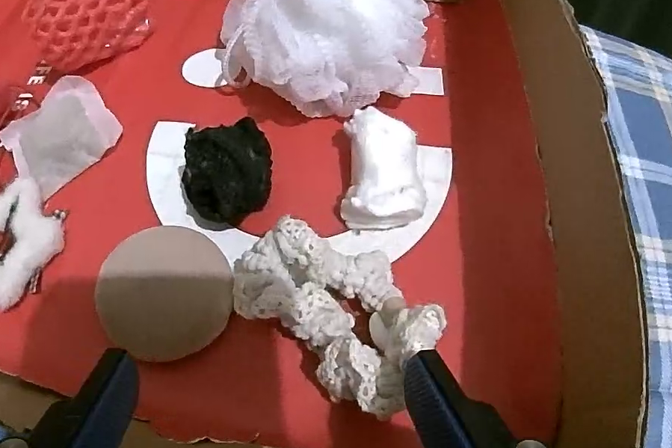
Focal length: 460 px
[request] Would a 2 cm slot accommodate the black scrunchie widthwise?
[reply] No.
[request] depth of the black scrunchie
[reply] About 15.9 cm.
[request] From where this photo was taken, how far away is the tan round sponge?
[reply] About 16.5 cm.
